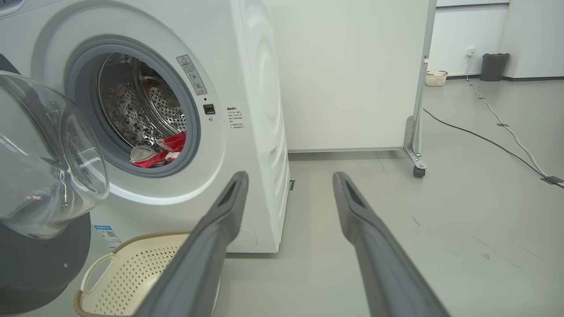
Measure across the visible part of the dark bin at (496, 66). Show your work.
Actual size ≈ 24.2 cm
Opposite edges: (481, 65), (505, 68)
Size in pixels = √((505 - 481)² + (68 - 65)²) = 24 px
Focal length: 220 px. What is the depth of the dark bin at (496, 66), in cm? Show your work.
Depth = focal length × actual size / size in pixels = 220 × 24.2 / 24 = 221.8 cm
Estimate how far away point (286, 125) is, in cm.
102.7
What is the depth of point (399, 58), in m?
0.837
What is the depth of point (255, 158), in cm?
48.2
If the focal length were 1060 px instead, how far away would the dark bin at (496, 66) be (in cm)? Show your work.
Depth = focal length × actual size / size in pixels = 1060 × 24.2 / 24 = 1068.8 cm
